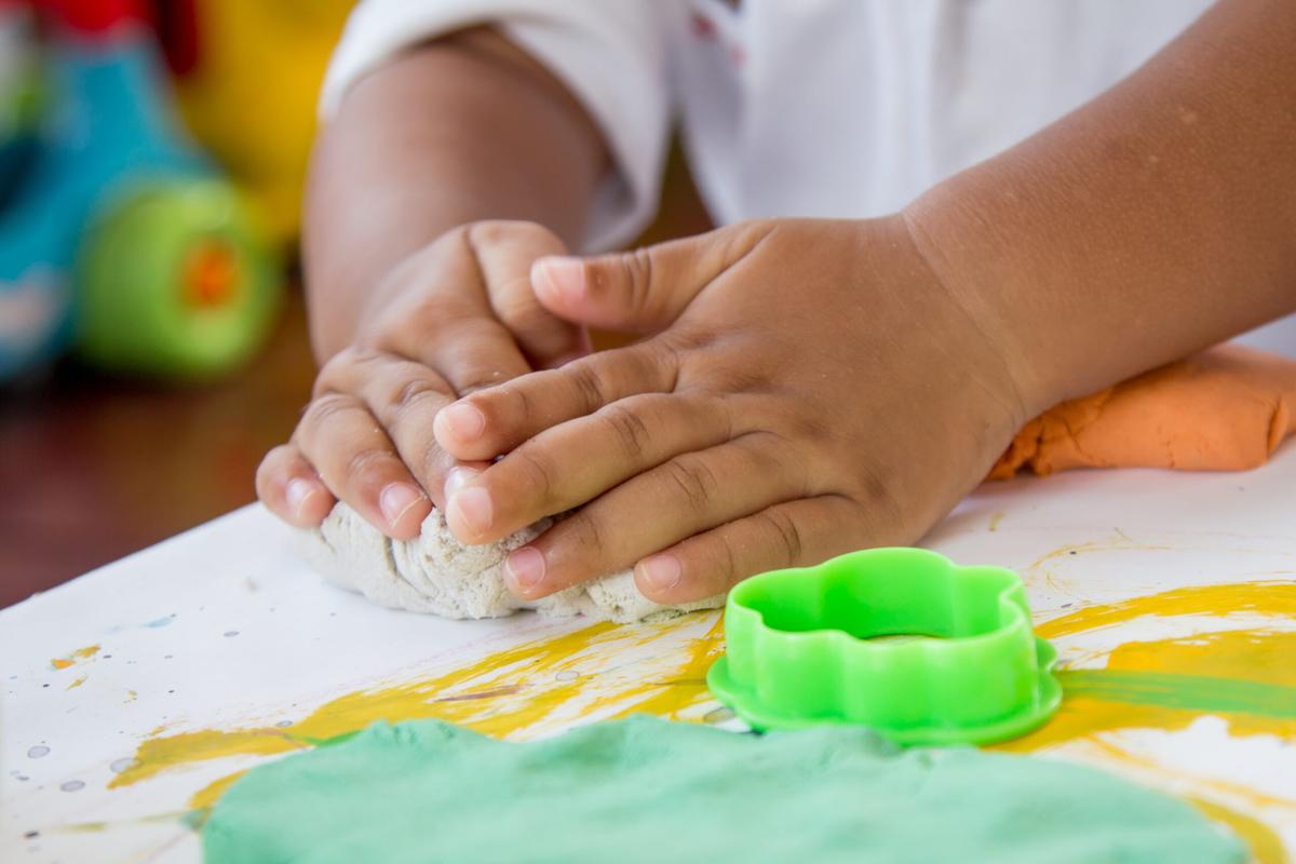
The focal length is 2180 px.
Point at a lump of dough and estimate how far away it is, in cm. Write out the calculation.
Position in the image: (459, 576)
Opposite edges: (304, 544), (724, 603)
Span in the image = √((724 − 304)² + (603 − 544)²) = 424 px
True span ≈ 8.7 cm
Depth = focal length × true span / span in the image = 2180 × 8.7 / 424 = 44.7 cm
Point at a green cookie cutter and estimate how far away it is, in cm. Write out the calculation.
Position in the image: (899, 675)
Opposite edges: (725, 636), (1054, 660)
Span in the image = √((1054 − 725)² + (660 − 636)²) = 330 px
True span ≈ 5.9 cm
Depth = focal length × true span / span in the image = 2180 × 5.9 / 330 = 39.0 cm
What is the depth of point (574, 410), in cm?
44.8
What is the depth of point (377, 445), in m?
0.459
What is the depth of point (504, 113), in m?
0.605
